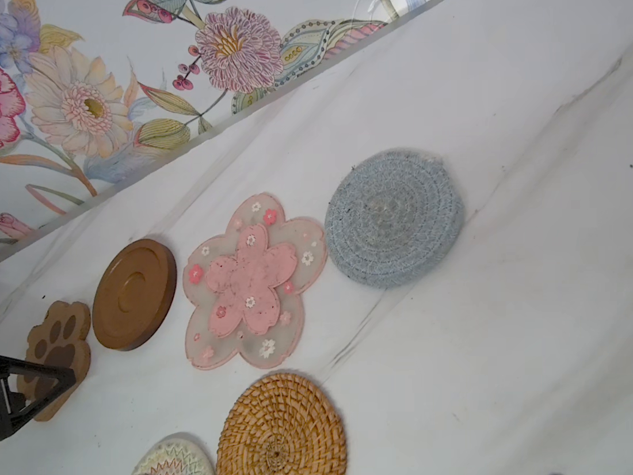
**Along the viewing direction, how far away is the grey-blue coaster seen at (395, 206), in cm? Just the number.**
28.8

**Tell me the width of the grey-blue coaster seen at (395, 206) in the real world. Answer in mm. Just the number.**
101

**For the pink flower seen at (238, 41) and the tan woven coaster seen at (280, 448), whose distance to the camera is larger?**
pink flower

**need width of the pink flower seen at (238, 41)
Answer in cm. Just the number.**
8.6

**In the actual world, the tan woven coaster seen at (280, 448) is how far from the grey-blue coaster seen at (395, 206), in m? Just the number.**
0.183

